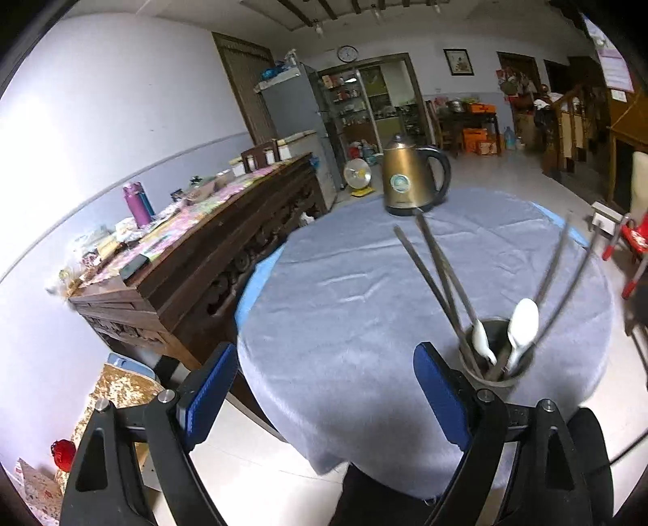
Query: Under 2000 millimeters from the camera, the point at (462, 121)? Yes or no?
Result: no
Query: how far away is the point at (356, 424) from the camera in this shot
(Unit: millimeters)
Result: It's about 272 millimeters away.
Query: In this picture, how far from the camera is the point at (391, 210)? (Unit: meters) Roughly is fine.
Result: Approximately 0.71 meters.
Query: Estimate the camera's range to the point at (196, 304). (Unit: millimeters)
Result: Looks like 469 millimeters.
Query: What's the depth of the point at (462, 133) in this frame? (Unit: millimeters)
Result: Approximately 3322 millimeters.
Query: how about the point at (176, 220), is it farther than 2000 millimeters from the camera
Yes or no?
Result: no
